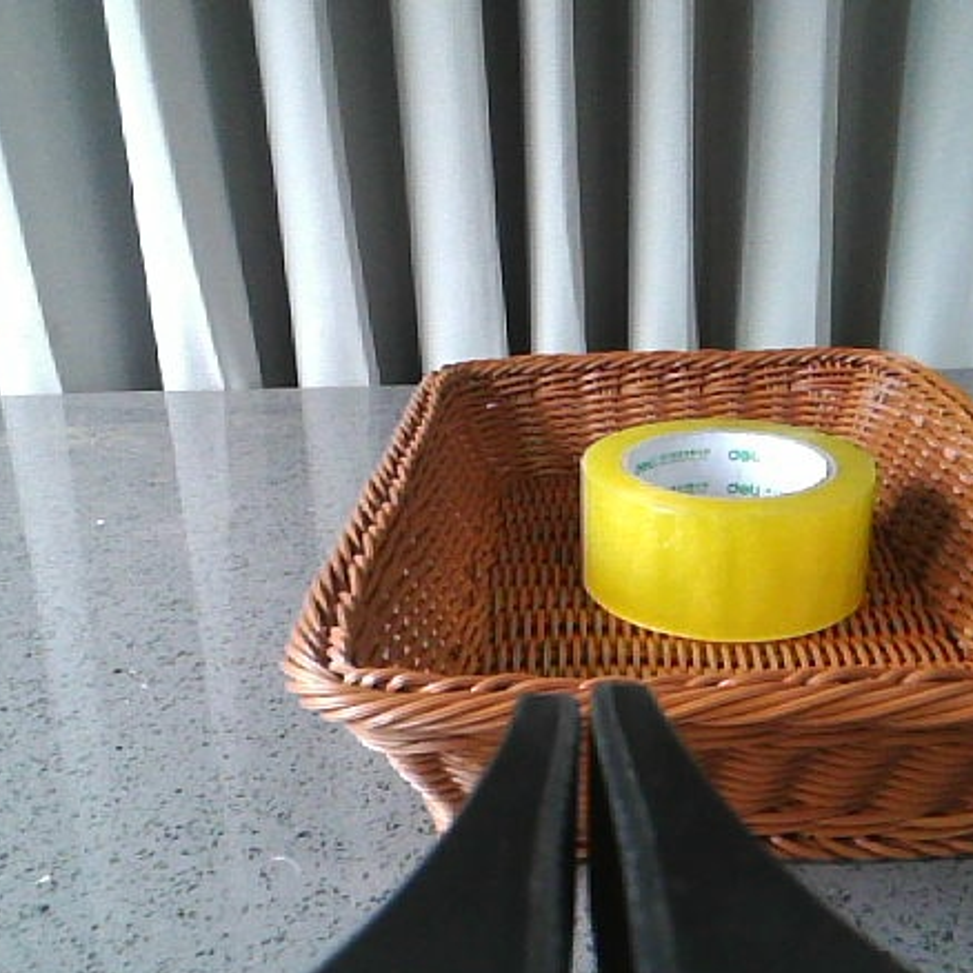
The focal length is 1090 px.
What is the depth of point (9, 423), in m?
0.71
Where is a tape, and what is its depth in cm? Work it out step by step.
Location: (725, 527)
Edges: (583, 530), (869, 530)
Span in pixels = 869 - 583 = 286 px
True span ≈ 10.7 cm
Distance = focal length * true span / span in pixels = 1090 * 10.7 / 286 = 40.8 cm
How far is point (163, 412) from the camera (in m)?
0.72
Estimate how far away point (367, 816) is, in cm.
31.9
